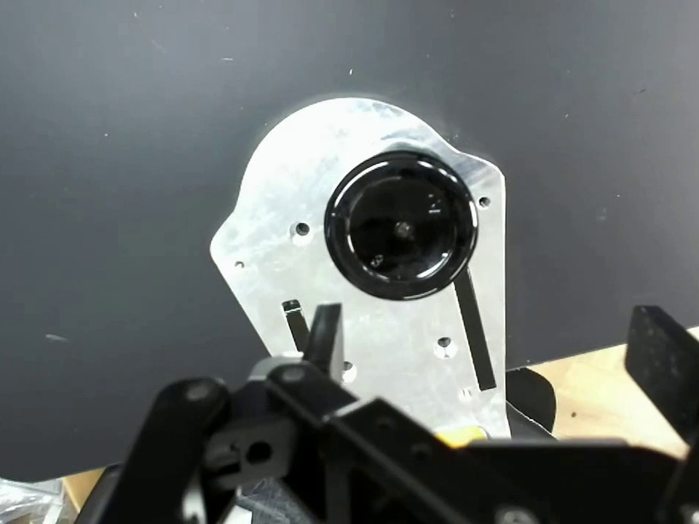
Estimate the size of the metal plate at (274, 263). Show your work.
Actual size ≈ 19.3 cm
Opposite edges: (240, 187), (503, 310)
Size in the image = √((503 - 240)² + (310 - 187)²) = 290 px
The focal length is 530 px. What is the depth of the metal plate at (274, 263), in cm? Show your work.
Depth = focal length × actual size / size in the image = 530 × 19.3 / 290 = 35.3 cm
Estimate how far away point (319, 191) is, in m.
0.34
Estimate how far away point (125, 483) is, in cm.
8.4
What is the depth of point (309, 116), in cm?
32.2
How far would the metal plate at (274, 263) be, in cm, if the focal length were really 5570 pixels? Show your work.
Depth = focal length × actual size / size in the image = 5570 × 19.3 / 290 = 370.7 cm
